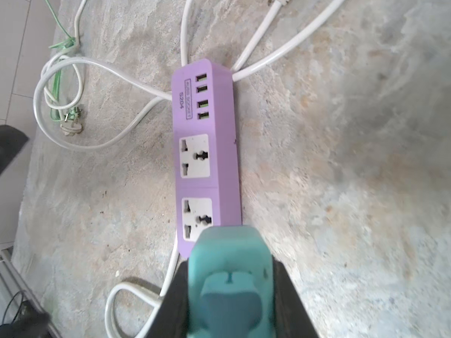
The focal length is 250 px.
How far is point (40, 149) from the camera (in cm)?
55.1
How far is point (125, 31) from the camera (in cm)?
39.9
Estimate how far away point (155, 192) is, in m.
0.303
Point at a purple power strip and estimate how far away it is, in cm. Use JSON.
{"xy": [203, 106], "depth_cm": 21.7}
